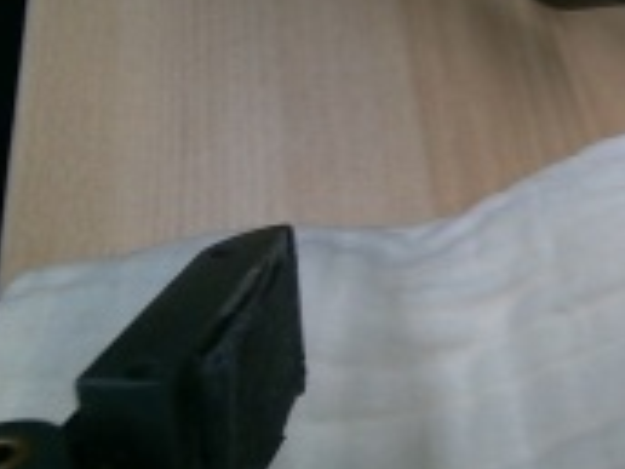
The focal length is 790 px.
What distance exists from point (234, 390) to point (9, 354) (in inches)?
1.95

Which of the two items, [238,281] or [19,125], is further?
[19,125]

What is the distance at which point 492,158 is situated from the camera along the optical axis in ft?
0.480

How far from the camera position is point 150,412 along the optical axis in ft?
0.220

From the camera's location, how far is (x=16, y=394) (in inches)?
4.28

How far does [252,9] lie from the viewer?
178 mm

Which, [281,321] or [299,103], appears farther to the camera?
[299,103]

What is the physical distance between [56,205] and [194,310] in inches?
3.81

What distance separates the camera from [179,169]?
0.164 m

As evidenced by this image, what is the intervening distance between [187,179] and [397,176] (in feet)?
0.135

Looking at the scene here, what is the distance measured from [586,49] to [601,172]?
0.033 m

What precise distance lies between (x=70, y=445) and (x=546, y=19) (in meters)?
0.127

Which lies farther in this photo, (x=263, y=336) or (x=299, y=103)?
(x=299, y=103)

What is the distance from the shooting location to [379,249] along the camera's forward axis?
140 millimetres

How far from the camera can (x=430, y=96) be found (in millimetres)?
156

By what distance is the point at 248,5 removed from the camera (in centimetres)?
17.9

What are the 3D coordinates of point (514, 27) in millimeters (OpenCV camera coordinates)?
(42, -43, 159)

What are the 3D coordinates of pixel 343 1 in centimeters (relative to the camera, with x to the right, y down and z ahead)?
(0.7, -5.1, 17.3)

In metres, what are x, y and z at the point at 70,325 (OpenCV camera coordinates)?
(-0.031, 0.012, 0.116)

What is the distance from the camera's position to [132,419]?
0.068 m

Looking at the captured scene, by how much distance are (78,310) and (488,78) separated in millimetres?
86
